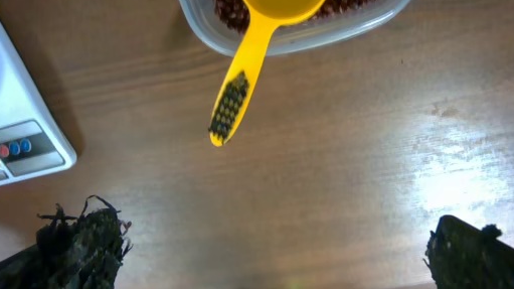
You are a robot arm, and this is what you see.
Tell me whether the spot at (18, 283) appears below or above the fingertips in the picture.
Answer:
below
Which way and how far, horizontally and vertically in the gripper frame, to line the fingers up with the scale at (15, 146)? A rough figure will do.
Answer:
left by 11in, down by 4in
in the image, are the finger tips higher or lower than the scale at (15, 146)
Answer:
lower
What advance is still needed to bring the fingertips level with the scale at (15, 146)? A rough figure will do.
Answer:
8in
